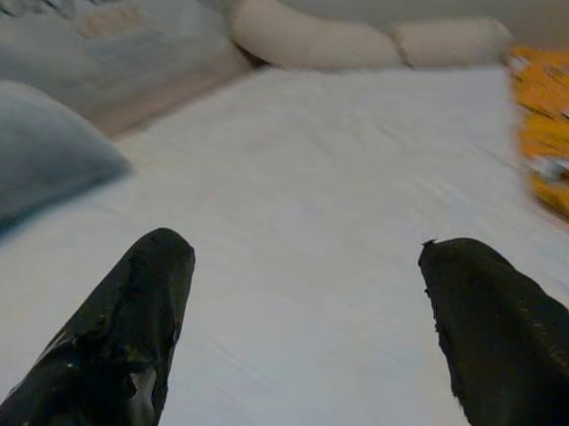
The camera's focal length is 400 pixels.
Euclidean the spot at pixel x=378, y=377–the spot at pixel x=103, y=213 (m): 0.438
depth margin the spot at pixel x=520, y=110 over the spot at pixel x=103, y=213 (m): 0.170
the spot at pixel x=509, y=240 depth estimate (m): 0.448
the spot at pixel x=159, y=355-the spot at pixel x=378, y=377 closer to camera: spot at pixel x=159, y=355
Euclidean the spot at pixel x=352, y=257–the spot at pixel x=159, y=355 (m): 0.391
